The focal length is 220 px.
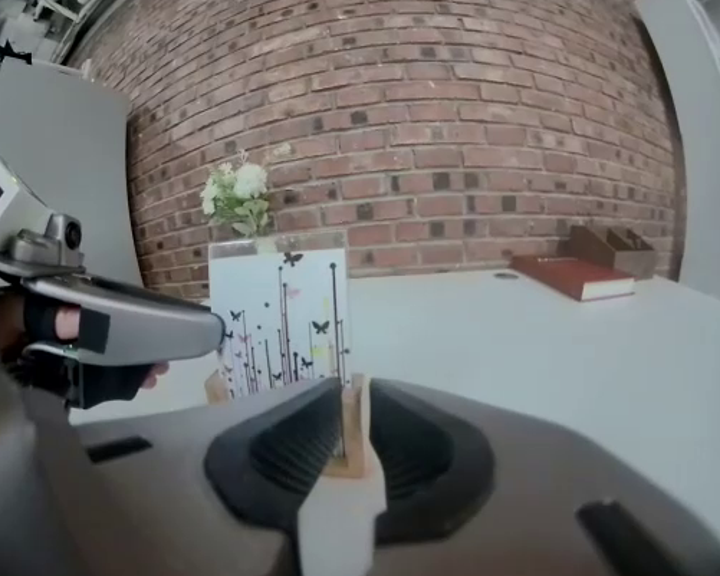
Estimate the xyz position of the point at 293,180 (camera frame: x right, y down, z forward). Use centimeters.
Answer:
(-16.7, -27.1, 49.6)

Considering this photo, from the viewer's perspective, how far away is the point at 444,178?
0.463 m

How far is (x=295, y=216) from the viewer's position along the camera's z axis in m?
0.524

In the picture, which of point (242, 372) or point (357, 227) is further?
point (357, 227)

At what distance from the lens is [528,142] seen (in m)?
0.407

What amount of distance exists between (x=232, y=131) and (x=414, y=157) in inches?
19.65

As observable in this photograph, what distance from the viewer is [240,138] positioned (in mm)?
467

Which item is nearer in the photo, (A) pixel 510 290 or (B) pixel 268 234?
(A) pixel 510 290

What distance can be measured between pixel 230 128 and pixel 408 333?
26.70 inches

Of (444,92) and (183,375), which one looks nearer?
(183,375)

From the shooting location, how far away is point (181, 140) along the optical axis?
471 millimetres

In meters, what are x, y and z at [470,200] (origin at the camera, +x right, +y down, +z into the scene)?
(0.271, -0.211, 0.473)

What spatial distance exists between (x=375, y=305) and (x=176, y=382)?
312mm

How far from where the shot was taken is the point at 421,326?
0.291 m

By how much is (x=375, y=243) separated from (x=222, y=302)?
1.456 feet

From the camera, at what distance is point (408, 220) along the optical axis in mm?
503

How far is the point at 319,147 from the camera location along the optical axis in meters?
0.465
